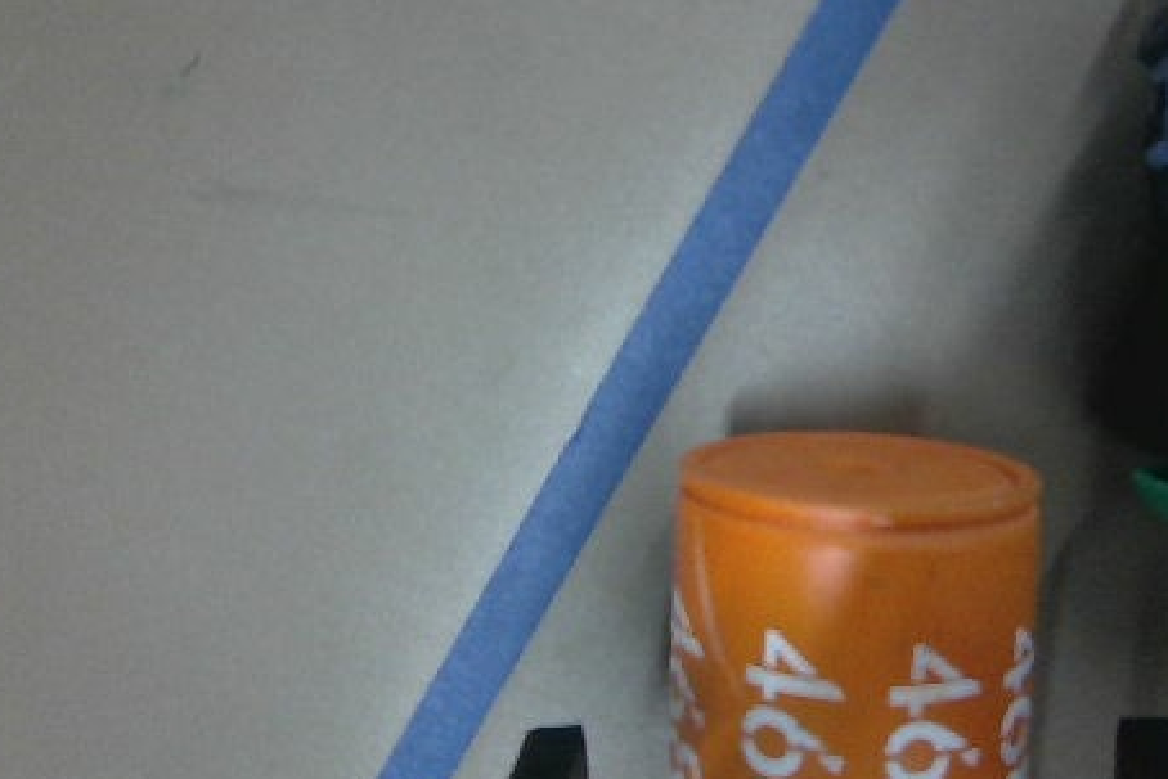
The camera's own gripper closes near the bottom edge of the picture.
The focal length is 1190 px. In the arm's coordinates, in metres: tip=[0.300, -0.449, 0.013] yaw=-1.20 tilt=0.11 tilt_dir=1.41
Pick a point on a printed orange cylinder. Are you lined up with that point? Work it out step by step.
Printed orange cylinder: pixel (857, 569)
Going straight down, the gripper lands at: (846, 776)
Error right in the picture ~ 0.003 m
Error up in the picture ~ 0.034 m
Picture right, in the arm's axes = (cos(yaw), sin(yaw)) = (cos(-1.20), sin(-1.20)) = (0.362, -0.932)
Picture up, in the arm's axes = (-sin(yaw), cos(yaw)) = (0.932, 0.362)
Move = error right * picture right + error up * picture up = 0.003 * (0.362, -0.932) + 0.034 * (0.932, 0.362) = (0.033, 0.010) m
New position = tip + move = (0.300, -0.449) + (0.033, 0.010) = (0.333, -0.439) m
Length of the move = sqrt(0.033**2 + 0.010**2) = 0.034 m
Lined up (within 0.02 m)? 0.034 >= 0.02, so no
